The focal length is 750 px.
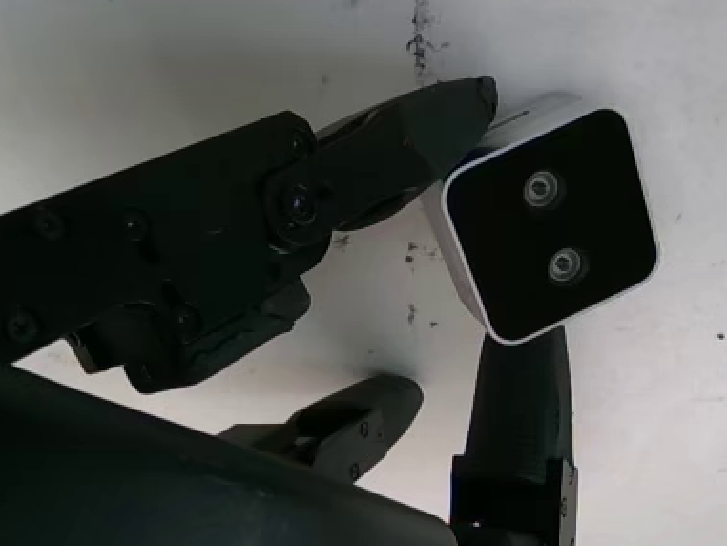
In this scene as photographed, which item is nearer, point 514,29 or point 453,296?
point 514,29

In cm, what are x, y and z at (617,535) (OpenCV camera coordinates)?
(10.7, 11.0, 30.2)

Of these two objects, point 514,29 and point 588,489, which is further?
point 588,489

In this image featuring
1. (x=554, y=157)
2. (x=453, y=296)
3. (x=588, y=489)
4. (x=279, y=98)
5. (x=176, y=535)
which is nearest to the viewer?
(x=176, y=535)

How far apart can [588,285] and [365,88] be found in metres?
0.063

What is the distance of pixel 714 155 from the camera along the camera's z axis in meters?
0.171

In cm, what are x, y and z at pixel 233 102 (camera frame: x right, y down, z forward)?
(-2.8, -3.7, 16.8)

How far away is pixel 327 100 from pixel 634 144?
0.228 feet

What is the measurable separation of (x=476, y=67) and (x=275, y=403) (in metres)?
0.132

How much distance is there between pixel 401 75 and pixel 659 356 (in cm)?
12.0

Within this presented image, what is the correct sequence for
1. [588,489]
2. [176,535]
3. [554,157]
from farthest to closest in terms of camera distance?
1. [588,489]
2. [554,157]
3. [176,535]

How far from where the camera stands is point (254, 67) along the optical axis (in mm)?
162

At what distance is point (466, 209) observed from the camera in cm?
14.3

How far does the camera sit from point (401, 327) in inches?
8.61

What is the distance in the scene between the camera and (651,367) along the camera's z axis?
8.84 inches

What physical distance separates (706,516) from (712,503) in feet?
0.037

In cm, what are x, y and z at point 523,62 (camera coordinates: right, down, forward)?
(3.3, -4.3, 15.8)

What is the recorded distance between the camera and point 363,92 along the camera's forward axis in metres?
0.164

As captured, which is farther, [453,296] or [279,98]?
[453,296]

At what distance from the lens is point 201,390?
0.790 feet

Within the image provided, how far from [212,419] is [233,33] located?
0.454 ft

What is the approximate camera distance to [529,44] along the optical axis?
0.155 metres

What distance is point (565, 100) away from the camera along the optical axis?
0.158 metres
